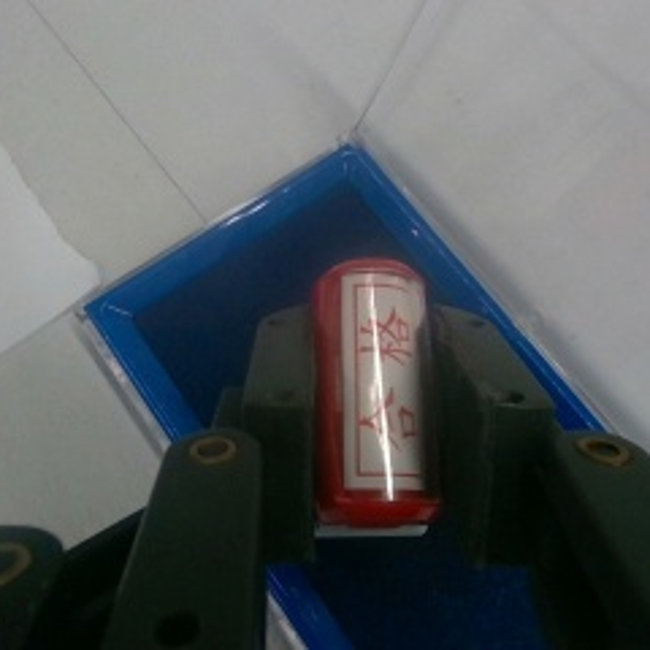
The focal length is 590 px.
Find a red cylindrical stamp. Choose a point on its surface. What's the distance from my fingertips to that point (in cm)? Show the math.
Where the fingertips would meet: at (365, 358), depth ~ 11.2 cm
Red cylindrical stamp: at (377, 491), depth ~ 8.2 cm
Forward = object depth - fingertip depth = 8.2 - 11.2 = -3.0 cm
Right of the fingertips ~ -0.1 cm
Down from the fingertips ~ 1.7 cm
Straight-line distance = sqrt(forward**2 + right**2 + down**2) = sqrt((-3.0)**2 + (-0.1)**2 + 1.7**2) = 3.4 cm
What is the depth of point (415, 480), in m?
0.084
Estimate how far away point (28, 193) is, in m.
0.167
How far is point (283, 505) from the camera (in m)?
0.075
